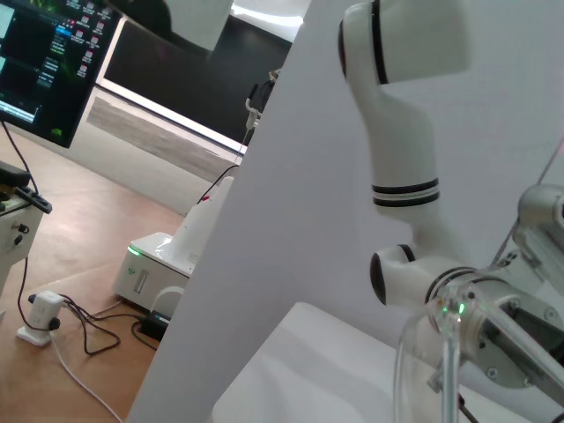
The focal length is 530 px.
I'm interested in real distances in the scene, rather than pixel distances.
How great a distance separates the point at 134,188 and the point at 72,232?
136.4 cm

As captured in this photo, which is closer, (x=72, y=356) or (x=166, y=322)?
(x=72, y=356)

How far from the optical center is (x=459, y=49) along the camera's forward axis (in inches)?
14.99

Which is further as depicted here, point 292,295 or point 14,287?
point 14,287

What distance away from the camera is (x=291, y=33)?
14.934 feet

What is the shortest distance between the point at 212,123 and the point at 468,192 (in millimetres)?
4298

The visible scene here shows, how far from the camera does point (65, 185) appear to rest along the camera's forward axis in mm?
2744

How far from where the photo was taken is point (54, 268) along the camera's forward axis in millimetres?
1869

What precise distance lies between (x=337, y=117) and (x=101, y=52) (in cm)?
54.1

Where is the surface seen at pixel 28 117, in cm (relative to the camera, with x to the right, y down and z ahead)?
(-50.0, -18.7, 103.9)

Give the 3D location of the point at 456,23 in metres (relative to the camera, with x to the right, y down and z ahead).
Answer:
(0.117, -0.132, 0.372)

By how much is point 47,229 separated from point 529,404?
1926 mm

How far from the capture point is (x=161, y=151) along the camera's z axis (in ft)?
13.48

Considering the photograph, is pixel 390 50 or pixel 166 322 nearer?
pixel 390 50

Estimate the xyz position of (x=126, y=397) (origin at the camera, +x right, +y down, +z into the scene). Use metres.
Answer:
(-0.416, 0.473, 1.387)

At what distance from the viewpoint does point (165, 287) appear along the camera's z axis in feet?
5.95

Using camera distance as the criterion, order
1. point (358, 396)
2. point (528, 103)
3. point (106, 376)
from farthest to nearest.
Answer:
point (106, 376) → point (528, 103) → point (358, 396)

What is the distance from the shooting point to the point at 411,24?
38.0 centimetres

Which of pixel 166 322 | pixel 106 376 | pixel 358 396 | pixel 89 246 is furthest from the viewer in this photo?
pixel 89 246

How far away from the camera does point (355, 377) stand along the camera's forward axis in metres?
0.59

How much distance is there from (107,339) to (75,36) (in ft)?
3.04

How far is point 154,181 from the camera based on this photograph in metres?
3.59

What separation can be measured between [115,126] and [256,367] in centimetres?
395.2
